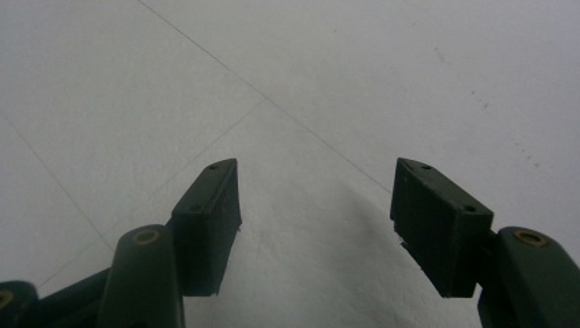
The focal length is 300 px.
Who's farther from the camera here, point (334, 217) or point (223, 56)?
point (223, 56)
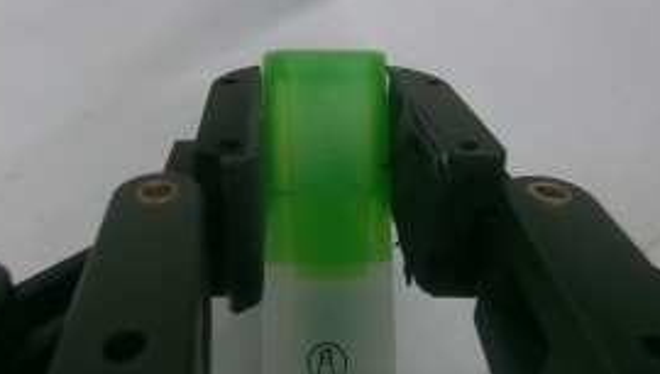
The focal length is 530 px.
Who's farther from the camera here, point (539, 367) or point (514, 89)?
point (514, 89)
